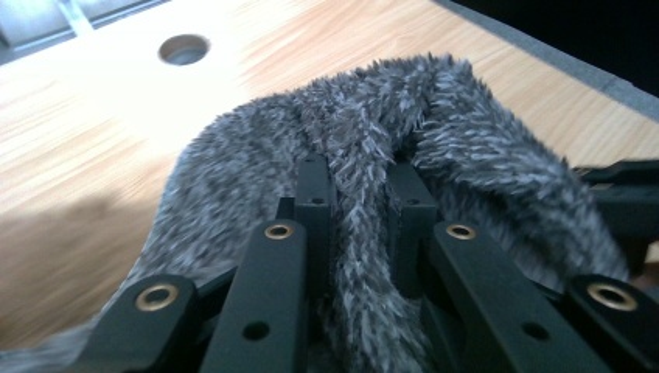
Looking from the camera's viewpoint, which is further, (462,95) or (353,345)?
(462,95)

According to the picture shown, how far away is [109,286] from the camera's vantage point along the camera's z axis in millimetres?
202

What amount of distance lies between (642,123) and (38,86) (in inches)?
20.54

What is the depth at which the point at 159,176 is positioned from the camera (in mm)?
246

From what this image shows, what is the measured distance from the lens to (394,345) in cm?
7.2

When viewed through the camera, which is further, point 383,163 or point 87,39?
point 87,39

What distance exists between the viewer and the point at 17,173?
0.803 feet

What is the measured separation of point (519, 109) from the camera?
290mm

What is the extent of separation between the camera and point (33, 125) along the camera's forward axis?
0.270m

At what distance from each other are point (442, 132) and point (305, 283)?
6.7 cm

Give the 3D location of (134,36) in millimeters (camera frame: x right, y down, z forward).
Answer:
(-196, -151, 336)

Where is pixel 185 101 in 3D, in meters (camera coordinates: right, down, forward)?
(-0.123, -0.073, 0.288)

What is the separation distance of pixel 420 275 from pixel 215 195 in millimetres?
70

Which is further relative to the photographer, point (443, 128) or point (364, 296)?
point (443, 128)

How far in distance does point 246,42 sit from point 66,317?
269 mm

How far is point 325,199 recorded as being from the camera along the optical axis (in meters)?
0.083

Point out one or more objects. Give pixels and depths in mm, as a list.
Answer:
- scarf (366, 140): 99 mm

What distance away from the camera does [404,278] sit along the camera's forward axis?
0.276 ft
